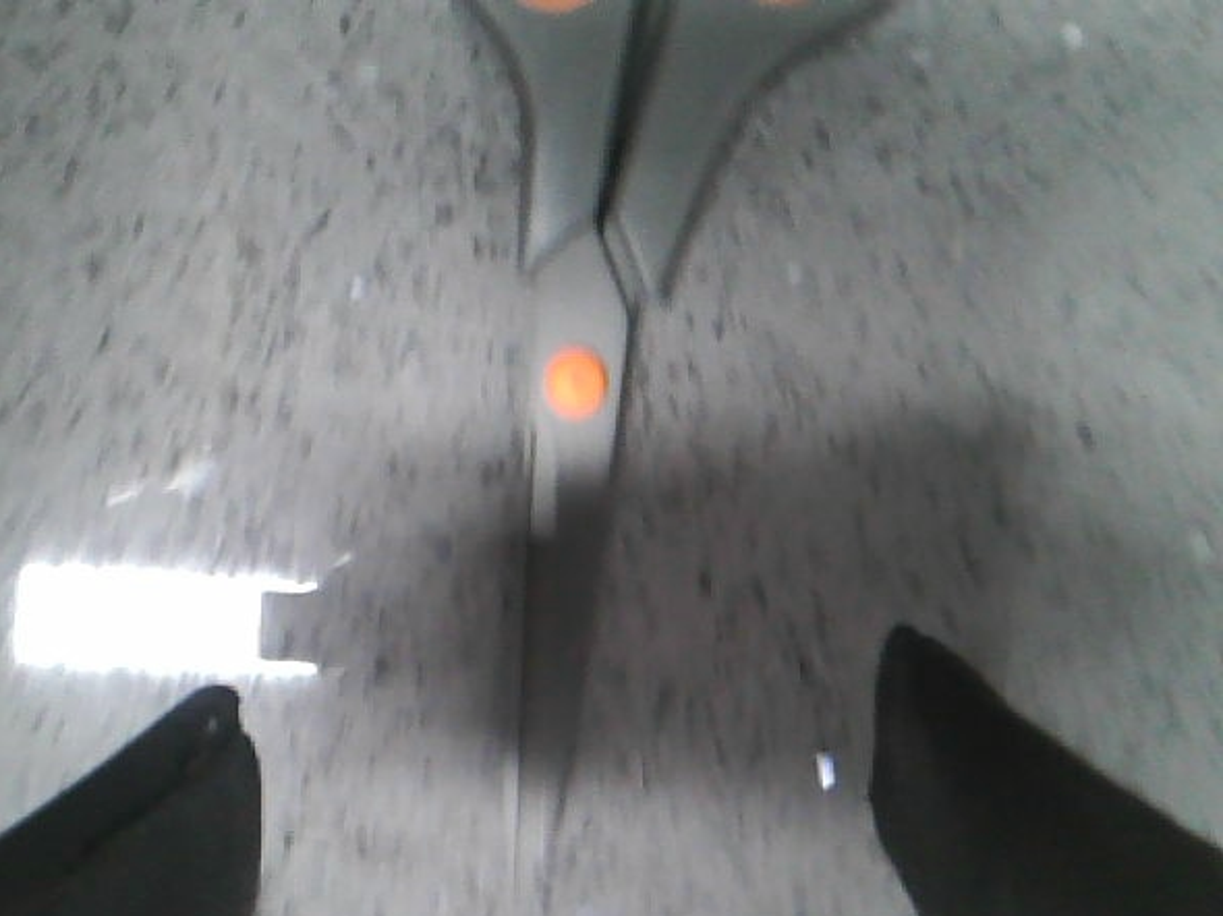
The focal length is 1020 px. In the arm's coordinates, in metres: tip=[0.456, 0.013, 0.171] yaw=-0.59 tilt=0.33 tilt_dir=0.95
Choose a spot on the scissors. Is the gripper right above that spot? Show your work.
Scissors: pixel (635, 88)
Spot straight below the gripper: (574, 659)
Error right in the image ≈ 0.011 m
Error up in the image ≈ 0.091 m
Image right, in the arm's axes = (cos(yaw), sin(yaw)) = (cos(-0.59), sin(-0.59)) = (0.831, -0.556)
Image up, in the arm's axes = (-sin(yaw), cos(yaw)) = (0.556, 0.831)
Move = error right · image right + error up · image up = 0.011 · (0.831, -0.556) + 0.091 · (0.556, 0.831) = (0.060, 0.070) m
Target = tip + move = (0.456, 0.013) + (0.060, 0.070) = (0.516, 0.083) m
Length of the move = √(0.060² + 0.070²) = 0.092 m
Lined up (within 0.02 m)? 0.092 ≥ 0.02, so no
